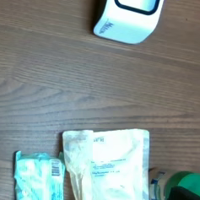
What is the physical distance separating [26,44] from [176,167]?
1.078ft

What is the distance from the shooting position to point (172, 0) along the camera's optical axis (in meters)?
0.561

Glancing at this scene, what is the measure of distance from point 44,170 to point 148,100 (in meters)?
0.222

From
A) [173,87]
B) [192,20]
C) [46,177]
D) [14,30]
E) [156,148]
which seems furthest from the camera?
[192,20]

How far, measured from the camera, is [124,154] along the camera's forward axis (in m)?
0.446

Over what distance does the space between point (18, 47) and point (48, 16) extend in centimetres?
7.8

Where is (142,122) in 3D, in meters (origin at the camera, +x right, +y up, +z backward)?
(0.068, -0.037, -0.496)

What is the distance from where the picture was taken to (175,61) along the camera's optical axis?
54.2 centimetres

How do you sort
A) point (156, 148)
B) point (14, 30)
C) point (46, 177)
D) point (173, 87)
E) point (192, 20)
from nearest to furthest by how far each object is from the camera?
point (46, 177) < point (14, 30) < point (156, 148) < point (173, 87) < point (192, 20)

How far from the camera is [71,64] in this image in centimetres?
46.0

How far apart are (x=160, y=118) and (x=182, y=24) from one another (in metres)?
0.187

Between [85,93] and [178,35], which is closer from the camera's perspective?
[85,93]

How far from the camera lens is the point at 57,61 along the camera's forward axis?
0.452m

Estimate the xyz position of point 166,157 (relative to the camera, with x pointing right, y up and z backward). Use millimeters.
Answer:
(108, -98, -504)

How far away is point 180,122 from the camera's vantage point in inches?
20.68

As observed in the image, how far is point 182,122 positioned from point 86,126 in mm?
178

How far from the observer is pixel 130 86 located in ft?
1.633

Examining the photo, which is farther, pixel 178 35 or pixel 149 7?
pixel 178 35

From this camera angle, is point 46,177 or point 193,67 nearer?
point 46,177

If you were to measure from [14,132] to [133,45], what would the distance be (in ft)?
0.852

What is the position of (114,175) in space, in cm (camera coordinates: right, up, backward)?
(2.0, -11.4, -43.4)

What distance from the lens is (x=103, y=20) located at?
17.35 inches

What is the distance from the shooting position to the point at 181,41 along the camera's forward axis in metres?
0.554
